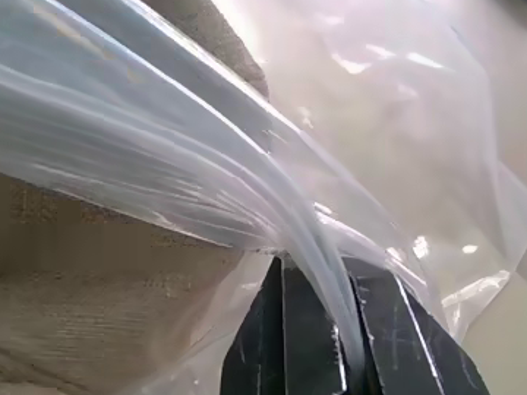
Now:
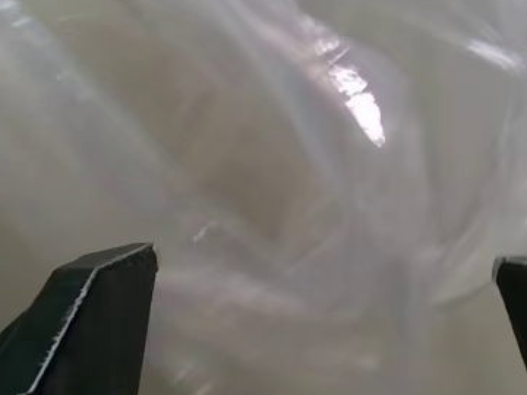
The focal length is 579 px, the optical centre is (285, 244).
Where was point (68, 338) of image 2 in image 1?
on the gripper
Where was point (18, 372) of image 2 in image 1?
on the gripper
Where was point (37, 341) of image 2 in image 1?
on the gripper
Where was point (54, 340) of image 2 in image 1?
on the gripper
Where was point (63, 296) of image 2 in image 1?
on the gripper
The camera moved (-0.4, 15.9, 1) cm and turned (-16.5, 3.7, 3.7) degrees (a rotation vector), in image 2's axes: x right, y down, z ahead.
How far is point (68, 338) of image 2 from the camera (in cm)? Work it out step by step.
Match in image 1: it moves with the camera, so can't triangulate
Depth by eye ≈ 6.5 cm
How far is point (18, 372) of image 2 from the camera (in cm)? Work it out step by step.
Match in image 1: it moves with the camera, so can't triangulate
Depth by eye ≈ 6.0 cm
